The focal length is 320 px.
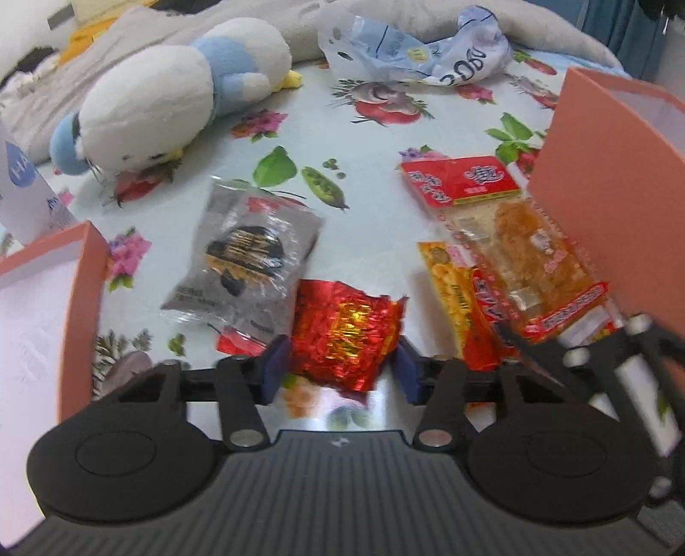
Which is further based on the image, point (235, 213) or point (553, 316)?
point (235, 213)

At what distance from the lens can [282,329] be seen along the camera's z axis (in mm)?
164

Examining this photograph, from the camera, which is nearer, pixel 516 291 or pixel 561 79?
pixel 516 291

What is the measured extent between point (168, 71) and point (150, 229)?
132mm

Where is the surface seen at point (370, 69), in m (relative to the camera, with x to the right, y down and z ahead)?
(0.032, -0.223, 0.309)

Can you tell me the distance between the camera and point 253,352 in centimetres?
16.3

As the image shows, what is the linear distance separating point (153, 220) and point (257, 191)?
0.307 feet

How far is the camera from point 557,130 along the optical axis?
180 mm

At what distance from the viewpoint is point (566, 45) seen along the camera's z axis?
0.454 metres

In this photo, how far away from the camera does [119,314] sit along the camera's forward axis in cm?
18.4

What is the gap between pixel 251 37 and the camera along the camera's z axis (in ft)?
0.800

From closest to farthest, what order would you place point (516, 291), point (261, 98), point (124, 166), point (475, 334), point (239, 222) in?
point (475, 334)
point (516, 291)
point (239, 222)
point (124, 166)
point (261, 98)

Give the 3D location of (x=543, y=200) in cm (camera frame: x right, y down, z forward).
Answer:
(16.8, -5.7, 22.5)

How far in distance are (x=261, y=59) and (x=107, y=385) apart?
304 millimetres

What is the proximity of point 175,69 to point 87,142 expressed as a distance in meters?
0.097

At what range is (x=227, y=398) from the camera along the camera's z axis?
2.90 inches

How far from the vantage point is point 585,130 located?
0.511ft

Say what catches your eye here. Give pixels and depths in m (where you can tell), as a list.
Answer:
- red foil snack packet (348,332): 0.158 m
- grey snack bag (244,257): 0.178 m
- white bottle (17,188)
- red-and-clear snack pack (501,227)
- orange packet (463,308): 0.154 m
- crumpled blue plastic bag (424,47): 0.341 m
